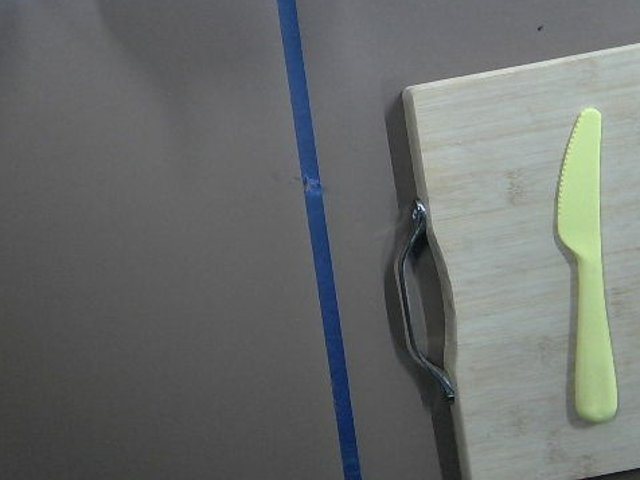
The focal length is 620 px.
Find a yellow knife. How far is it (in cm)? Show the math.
Location: (596, 391)
Opposite edges: (575, 121), (594, 421)
Span in pixels = √((594 − 575)² + (421 − 121)²) = 301 px
Physical span ≈ 16.8 cm
Distance = focal length × physical span / span in pixels = 620 × 16.8 / 301 = 34.6 cm
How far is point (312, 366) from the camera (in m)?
0.358
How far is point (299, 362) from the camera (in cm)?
35.7
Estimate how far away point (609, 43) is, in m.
0.348
